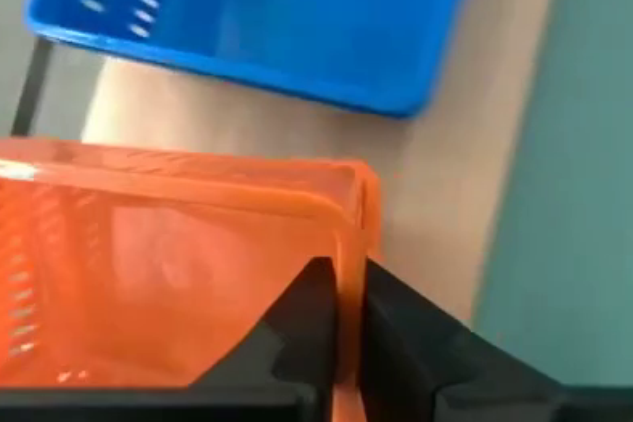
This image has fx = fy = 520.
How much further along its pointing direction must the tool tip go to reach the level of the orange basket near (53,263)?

Roughly 2.4 in ahead of the tips.

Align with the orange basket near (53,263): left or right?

Left, that's it.

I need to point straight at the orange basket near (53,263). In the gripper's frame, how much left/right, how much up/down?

You'd move 3.6 in left and 1.1 in down.

